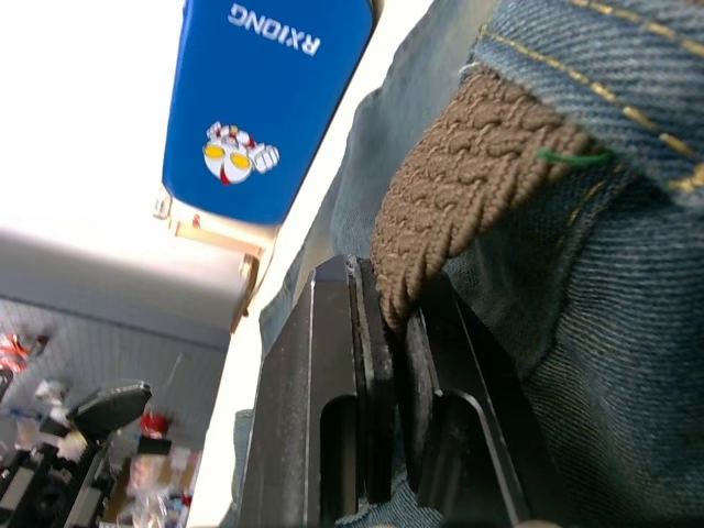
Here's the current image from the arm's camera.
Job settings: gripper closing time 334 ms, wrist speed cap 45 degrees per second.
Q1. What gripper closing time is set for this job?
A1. The gripper closing time is set to 334 ms.

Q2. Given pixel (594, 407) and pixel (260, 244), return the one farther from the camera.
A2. pixel (260, 244)

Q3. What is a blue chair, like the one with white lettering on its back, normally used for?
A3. Sitting on

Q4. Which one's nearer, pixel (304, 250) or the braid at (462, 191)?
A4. braid at (462, 191)

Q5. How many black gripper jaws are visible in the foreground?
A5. Two

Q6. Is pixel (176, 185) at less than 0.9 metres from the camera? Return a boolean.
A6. True

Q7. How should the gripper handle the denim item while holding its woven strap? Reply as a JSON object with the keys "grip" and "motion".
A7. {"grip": "firm enough that the strap does not slip", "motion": "slow and smooth, without yanking the stitching"}

